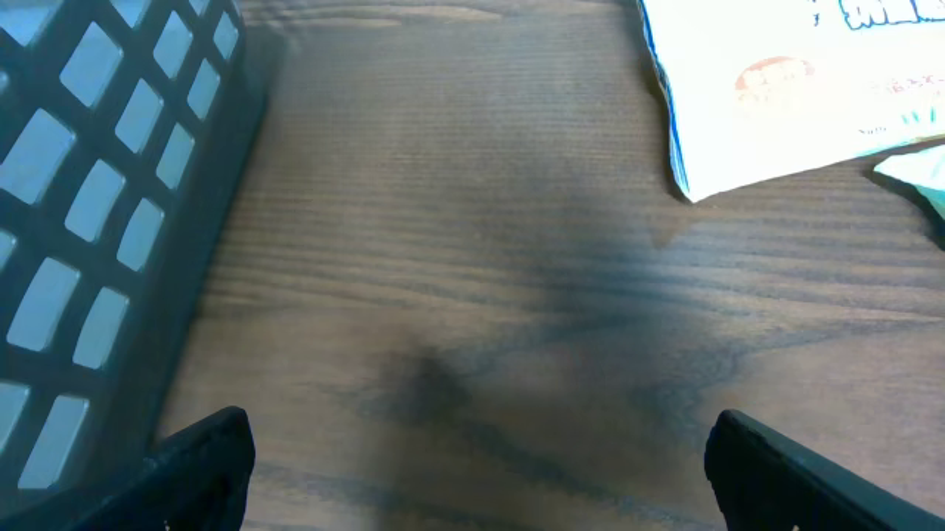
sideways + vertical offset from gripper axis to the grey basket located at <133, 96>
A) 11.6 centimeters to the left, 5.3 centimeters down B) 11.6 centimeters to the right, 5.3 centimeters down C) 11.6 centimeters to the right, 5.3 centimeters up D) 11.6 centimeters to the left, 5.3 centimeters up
D)
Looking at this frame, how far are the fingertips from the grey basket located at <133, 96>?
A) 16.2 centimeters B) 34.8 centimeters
A)
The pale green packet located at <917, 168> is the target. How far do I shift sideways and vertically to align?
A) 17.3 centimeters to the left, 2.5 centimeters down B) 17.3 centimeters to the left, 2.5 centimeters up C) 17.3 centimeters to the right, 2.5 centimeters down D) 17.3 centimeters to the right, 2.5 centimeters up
D)
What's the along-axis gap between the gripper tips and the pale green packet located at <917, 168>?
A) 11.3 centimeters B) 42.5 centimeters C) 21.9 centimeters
A)
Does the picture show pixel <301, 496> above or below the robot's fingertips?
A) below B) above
A)
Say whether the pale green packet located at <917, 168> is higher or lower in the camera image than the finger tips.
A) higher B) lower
A)
